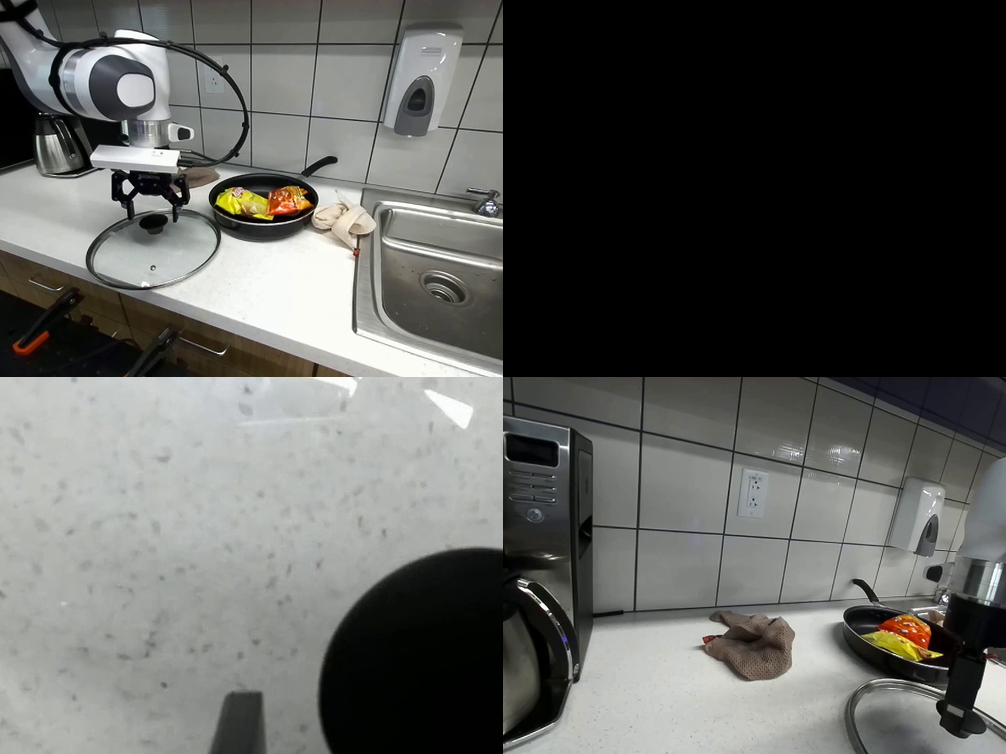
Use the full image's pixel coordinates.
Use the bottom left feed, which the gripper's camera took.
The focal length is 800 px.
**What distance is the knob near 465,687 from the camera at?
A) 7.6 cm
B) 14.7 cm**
B)

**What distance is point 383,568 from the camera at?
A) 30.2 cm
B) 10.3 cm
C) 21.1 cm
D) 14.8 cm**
C)

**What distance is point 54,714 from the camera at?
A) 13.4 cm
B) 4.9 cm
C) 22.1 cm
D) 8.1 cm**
C)

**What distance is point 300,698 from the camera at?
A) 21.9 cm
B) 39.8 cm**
A)

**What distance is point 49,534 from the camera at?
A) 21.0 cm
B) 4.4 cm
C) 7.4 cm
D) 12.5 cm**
A)

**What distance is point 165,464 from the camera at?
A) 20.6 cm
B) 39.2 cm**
A)

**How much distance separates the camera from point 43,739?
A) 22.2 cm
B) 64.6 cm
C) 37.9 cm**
A)

